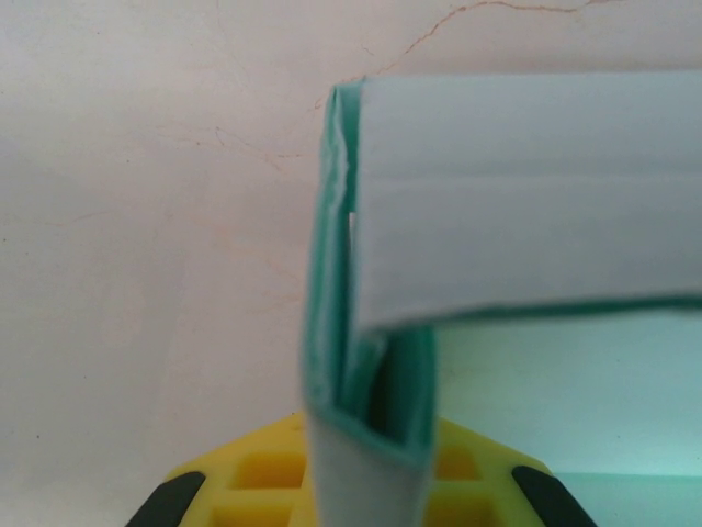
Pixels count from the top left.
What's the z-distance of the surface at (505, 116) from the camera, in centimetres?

13.9

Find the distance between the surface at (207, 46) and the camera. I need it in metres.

0.159

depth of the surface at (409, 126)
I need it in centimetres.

13.9

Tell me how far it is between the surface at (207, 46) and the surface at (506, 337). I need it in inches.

5.7

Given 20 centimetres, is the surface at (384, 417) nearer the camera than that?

yes

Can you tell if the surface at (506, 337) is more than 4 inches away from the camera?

yes

